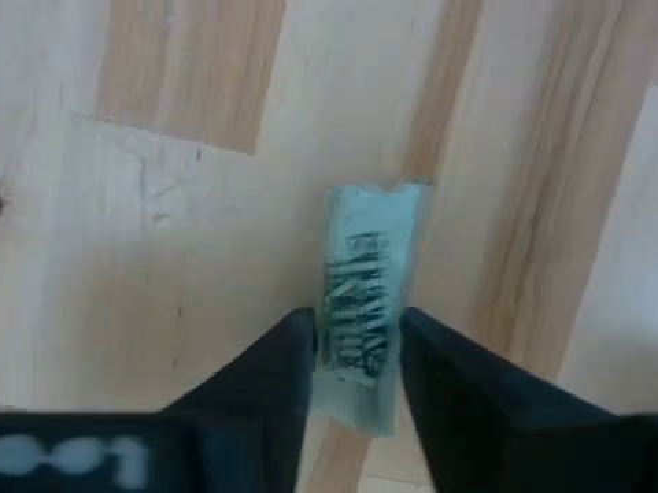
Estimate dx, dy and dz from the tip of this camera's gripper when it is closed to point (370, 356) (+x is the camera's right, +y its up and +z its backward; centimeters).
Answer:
(0.2, -0.4, 1.1)

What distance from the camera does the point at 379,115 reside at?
0.334 ft

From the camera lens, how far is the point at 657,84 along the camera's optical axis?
105 mm

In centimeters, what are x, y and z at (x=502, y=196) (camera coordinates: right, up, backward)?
(4.1, 1.2, -10.6)

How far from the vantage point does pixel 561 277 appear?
0.110m

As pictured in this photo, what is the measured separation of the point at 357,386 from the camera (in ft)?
0.327

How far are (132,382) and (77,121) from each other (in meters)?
0.063

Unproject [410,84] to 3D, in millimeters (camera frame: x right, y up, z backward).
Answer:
(18, 37, -101)

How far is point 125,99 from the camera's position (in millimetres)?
98

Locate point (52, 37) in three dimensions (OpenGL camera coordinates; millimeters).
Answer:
(-61, 46, -95)

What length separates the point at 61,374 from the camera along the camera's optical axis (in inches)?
4.15

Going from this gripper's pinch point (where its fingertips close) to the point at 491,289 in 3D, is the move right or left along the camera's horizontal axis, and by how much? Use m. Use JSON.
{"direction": "right", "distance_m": 0.033}

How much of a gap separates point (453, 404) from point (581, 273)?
58 mm

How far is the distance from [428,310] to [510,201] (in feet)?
0.106

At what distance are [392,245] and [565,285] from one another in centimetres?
4.7

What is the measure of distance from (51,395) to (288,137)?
0.085m

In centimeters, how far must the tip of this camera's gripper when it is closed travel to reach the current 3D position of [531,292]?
4.4

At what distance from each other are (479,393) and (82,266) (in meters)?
0.089

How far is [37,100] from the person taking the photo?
97mm

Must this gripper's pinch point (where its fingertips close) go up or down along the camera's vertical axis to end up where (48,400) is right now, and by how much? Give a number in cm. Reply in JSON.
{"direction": "down", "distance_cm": 1.8}

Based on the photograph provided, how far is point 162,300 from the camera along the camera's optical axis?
0.342ft

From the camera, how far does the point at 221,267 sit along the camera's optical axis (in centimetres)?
10.4
